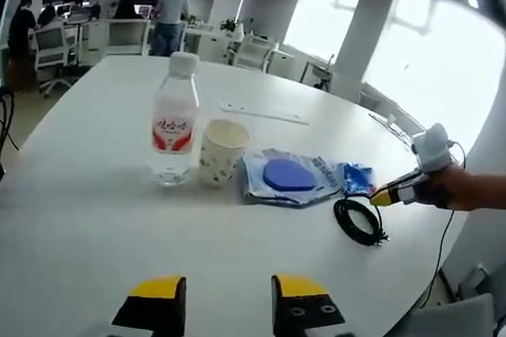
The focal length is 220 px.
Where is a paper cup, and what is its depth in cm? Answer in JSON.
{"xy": [223, 150], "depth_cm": 26.2}
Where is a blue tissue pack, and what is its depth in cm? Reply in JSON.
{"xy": [357, 177], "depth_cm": 41.5}
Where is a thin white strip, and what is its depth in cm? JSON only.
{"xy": [264, 111], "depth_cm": 59.6}
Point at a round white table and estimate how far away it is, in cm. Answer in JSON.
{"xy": [80, 226], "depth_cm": 20.7}
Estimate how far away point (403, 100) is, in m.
1.88
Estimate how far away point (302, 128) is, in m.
0.58
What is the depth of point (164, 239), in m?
0.23
